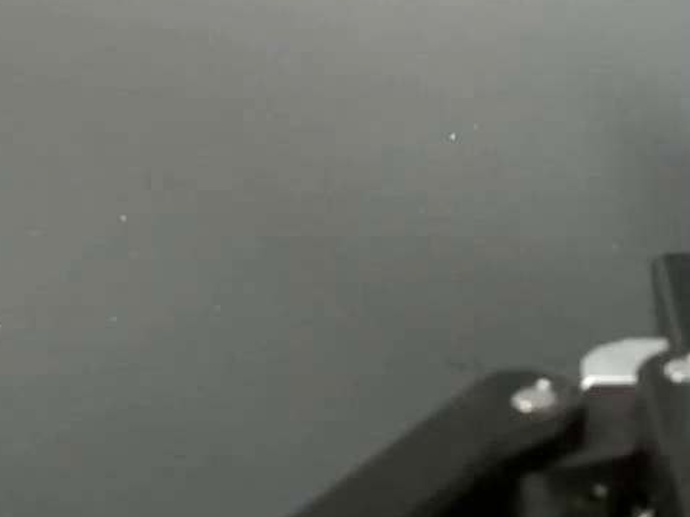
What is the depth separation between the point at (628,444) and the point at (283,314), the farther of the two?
23.5cm
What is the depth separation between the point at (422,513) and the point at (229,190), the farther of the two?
24.9cm
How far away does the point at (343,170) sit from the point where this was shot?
33.9cm
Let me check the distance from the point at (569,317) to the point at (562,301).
0.6cm
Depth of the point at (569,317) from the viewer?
32.6cm
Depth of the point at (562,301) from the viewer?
32.5cm
